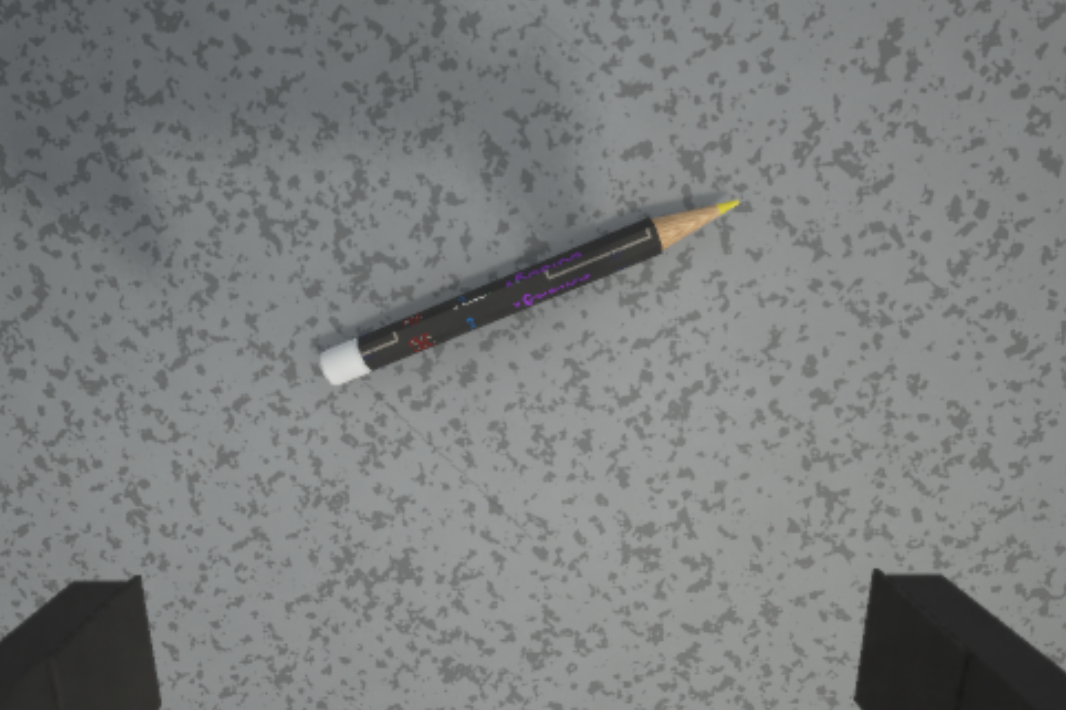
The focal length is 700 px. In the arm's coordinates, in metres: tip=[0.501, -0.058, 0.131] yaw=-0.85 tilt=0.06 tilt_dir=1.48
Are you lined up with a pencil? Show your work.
Pencil: pixel (514, 293)
Spot straight below the gripper: (520, 447)
Gap right in the image ~ -0.001 m
Gap up in the image ~ 0.044 m
Image right, in the arm's axes = (cos(yaw), sin(yaw)) = (cos(-0.85), sin(-0.85)) = (0.660, -0.751)
Image up, in the arm's axes = (-sin(yaw), cos(yaw)) = (0.751, 0.660)
Move = gap right * image right + gap up * image up = -0.001 * (0.660, -0.751) + 0.044 * (0.751, 0.660) = (0.032, 0.030) m
New position = tip + move = (0.501, -0.058) + (0.032, 0.030) = (0.533, -0.028) m
Distance to move = sqrt(0.032**2 + 0.030**2) = 0.044 m
Lined up (within 0.02 m)? 0.044 >= 0.02, so no
